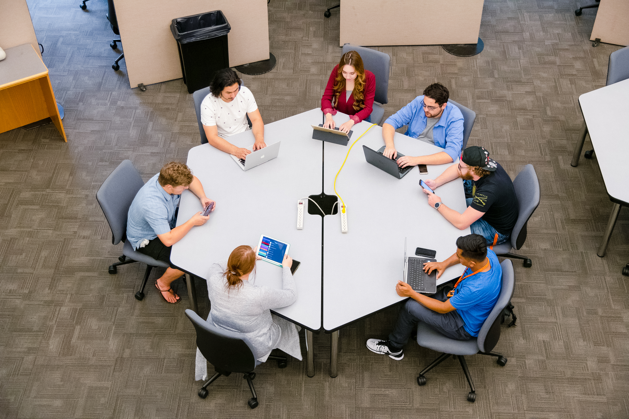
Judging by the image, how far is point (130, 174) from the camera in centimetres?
366

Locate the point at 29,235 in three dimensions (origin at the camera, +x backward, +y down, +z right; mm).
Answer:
(-4281, 212, -2325)

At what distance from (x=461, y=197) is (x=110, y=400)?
8.81 feet

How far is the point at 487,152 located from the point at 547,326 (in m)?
1.46

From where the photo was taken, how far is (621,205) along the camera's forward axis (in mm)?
3795

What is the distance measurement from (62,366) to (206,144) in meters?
1.84

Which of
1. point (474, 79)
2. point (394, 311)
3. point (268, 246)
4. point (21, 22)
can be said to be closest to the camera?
point (268, 246)

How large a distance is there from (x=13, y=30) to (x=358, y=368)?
416 centimetres

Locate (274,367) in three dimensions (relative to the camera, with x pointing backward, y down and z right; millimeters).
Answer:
(-3592, 1081, -277)

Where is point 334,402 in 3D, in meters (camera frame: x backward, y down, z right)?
(-3.44, 1.26, 0.13)

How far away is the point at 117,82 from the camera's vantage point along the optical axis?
5.65 meters

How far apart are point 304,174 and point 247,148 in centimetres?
51

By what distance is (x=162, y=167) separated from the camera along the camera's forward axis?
193 inches

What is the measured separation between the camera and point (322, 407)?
3412 millimetres

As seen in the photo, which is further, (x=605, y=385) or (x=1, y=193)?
(x=1, y=193)

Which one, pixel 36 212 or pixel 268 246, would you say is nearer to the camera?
pixel 268 246

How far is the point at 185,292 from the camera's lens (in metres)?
3.97

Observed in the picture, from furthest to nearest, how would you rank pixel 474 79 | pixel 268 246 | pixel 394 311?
pixel 474 79 > pixel 394 311 > pixel 268 246

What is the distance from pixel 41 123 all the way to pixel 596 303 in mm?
5213

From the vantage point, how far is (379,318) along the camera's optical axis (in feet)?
12.7

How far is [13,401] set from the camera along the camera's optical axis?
11.2ft

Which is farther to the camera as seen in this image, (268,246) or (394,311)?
(394,311)

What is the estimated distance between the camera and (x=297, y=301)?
120 inches
